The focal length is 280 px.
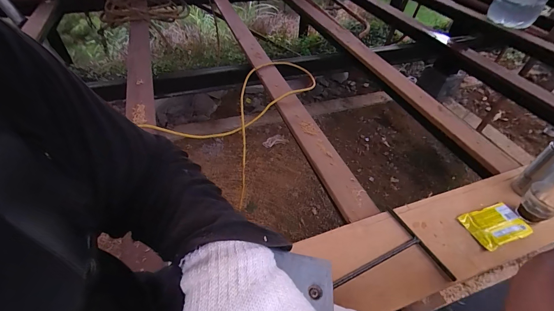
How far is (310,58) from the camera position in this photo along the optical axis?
158.7cm

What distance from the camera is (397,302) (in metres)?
0.541

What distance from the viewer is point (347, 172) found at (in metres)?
0.800

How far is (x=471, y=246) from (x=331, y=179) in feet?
1.160

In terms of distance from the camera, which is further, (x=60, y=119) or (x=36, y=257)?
(x=60, y=119)

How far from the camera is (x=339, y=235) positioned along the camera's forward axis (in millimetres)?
624

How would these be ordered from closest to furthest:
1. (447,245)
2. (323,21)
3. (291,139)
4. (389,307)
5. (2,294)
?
1. (2,294)
2. (389,307)
3. (447,245)
4. (323,21)
5. (291,139)

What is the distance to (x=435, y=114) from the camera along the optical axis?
1.084m

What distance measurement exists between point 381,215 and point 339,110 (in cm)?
220.3

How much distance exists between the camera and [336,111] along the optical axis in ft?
8.956

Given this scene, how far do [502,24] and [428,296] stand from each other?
2.140 metres

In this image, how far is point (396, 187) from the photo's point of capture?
206.4 cm

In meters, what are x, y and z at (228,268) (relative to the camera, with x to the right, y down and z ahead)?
(-0.034, 0.079, 0.198)

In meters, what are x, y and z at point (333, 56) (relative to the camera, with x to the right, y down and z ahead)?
(0.325, -0.568, 1.612)

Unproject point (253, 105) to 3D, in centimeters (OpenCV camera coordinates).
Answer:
(-22.4, -47.8, 268.4)

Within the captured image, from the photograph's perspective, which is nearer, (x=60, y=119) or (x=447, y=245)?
(x=60, y=119)

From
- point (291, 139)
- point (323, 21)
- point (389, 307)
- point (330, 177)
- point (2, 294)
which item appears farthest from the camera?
point (291, 139)

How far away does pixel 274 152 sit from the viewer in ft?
7.555

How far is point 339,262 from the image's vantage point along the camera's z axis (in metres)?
0.582

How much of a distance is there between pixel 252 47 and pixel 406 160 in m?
1.578

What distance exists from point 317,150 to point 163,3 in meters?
1.712

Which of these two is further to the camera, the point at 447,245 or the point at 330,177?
the point at 330,177

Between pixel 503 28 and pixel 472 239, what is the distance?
2.034 meters
